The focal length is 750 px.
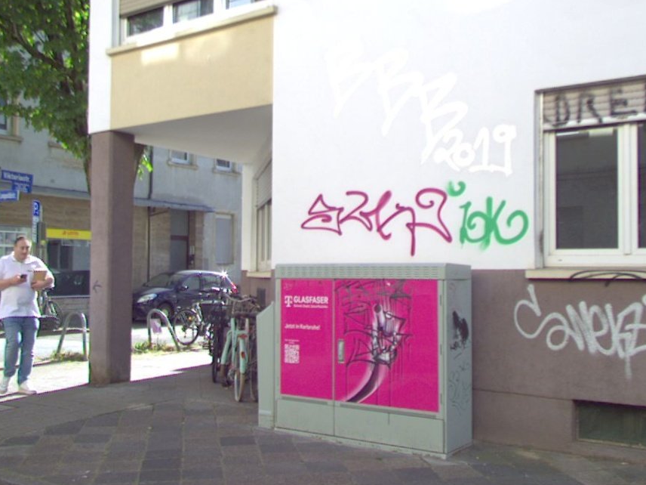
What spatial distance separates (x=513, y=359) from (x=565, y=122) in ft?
6.23

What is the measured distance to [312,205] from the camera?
290 inches

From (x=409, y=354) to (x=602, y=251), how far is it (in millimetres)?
1711

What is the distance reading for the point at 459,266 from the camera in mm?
6248

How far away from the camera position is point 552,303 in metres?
6.00

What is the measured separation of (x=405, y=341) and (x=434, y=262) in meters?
0.90

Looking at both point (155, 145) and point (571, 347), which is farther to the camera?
point (155, 145)

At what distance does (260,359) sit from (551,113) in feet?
12.3

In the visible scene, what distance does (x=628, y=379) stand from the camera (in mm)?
5620

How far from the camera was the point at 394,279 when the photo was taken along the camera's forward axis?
20.1 feet

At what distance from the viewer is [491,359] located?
627 centimetres

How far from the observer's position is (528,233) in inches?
242

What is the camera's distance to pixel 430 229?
664 cm

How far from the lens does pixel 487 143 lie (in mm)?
6369

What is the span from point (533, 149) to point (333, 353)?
231cm

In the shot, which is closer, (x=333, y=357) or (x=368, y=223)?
(x=333, y=357)

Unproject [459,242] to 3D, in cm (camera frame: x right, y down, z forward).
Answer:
(117, 0, 648)

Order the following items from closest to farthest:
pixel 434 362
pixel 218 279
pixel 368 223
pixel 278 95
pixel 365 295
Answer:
pixel 434 362, pixel 365 295, pixel 368 223, pixel 278 95, pixel 218 279

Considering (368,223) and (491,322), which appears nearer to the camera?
(491,322)

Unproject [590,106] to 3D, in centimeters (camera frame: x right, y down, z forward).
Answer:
(210, -103, 600)

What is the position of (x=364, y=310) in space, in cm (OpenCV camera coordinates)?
(35, 54, 625)

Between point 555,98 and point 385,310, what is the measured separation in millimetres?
2159

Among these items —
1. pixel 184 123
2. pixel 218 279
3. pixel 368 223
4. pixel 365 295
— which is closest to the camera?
pixel 365 295
